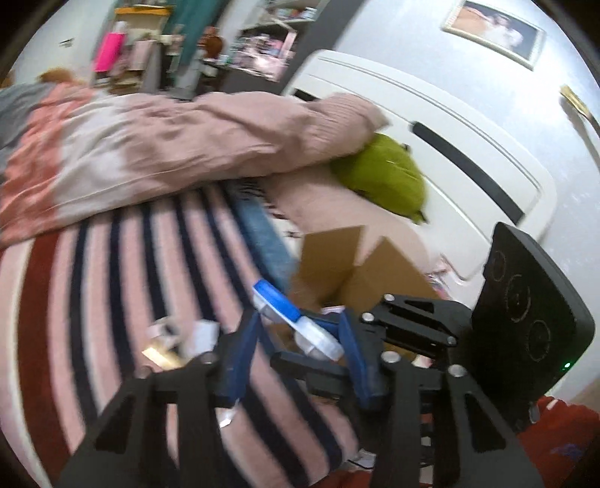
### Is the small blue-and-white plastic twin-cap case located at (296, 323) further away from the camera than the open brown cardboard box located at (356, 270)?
no

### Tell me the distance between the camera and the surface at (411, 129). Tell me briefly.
70 cm or so.

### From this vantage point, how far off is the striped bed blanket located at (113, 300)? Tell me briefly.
Roughly 24 cm.

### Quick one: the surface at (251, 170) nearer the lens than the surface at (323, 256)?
no

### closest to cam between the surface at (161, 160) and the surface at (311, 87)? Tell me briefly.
The surface at (161, 160) is in front.

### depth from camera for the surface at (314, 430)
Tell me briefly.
The depth is 24 cm.

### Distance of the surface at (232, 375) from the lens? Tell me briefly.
The camera is 7 cm from the surface at (232, 375).

